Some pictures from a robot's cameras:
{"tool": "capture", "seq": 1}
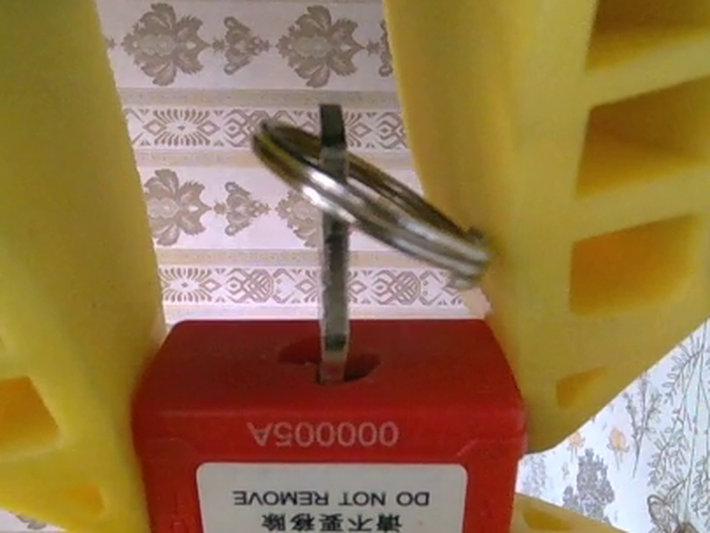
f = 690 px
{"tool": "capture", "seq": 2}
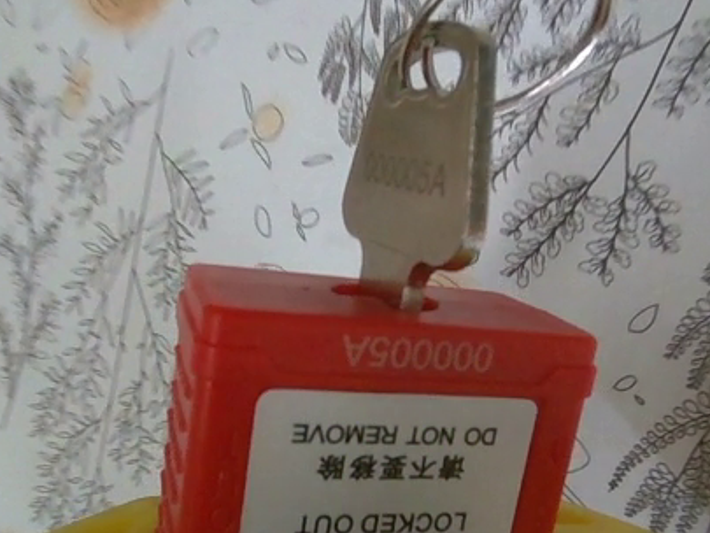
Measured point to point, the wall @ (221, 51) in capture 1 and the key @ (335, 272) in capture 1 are 56cm apart.
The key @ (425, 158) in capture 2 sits 7cm from the camera.
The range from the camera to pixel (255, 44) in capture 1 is 59cm.
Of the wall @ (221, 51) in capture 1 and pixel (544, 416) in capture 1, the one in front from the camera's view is pixel (544, 416) in capture 1.
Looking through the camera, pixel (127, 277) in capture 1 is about 7cm away.
